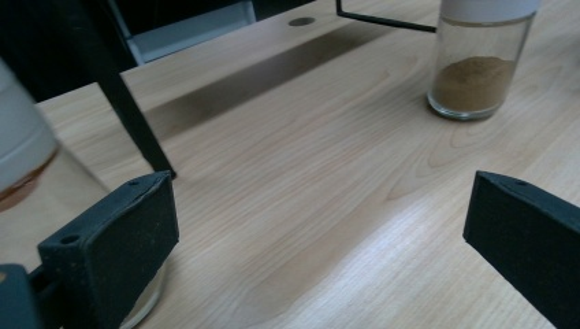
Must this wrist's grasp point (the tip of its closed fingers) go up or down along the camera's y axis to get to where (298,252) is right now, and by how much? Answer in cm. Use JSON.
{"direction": "down", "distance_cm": 4.3}

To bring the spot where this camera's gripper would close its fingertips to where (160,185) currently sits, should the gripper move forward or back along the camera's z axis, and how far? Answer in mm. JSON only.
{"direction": "back", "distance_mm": 32}

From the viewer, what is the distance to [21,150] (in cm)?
8.6

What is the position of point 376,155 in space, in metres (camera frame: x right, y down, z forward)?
(0.066, -0.007, 0.224)

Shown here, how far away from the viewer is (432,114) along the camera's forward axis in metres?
0.254

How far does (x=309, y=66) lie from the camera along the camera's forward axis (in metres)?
0.357

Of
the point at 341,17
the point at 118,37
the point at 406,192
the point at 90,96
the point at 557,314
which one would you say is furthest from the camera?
the point at 118,37

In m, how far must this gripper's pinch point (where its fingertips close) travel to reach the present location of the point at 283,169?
0.114

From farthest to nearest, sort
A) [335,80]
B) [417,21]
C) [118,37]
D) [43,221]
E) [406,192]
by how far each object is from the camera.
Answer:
[118,37] > [417,21] > [335,80] > [406,192] > [43,221]

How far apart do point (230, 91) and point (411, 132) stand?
199mm

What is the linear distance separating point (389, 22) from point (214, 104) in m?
0.286

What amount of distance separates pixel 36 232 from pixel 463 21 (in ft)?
0.827

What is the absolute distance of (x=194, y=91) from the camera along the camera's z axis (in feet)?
1.141

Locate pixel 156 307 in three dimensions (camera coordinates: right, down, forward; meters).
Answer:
(-0.071, 0.076, 0.157)

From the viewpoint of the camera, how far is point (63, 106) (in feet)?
1.205

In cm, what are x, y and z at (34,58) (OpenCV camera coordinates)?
(-132.7, -55.4, 153.4)

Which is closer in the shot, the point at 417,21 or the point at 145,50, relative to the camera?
the point at 417,21

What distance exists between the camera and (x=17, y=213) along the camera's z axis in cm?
9.1

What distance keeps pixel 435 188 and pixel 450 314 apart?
0.267ft

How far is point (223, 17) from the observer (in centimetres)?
163.3

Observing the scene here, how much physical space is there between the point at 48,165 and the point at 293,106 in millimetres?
224

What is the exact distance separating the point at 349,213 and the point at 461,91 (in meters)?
0.131

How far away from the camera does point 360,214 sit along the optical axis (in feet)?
0.611

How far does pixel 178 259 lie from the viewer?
0.582 ft

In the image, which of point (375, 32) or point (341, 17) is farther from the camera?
point (341, 17)

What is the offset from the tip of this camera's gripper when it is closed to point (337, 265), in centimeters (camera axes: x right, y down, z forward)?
(1.6, 4.8, 4.9)

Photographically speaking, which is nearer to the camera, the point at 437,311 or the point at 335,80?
the point at 437,311
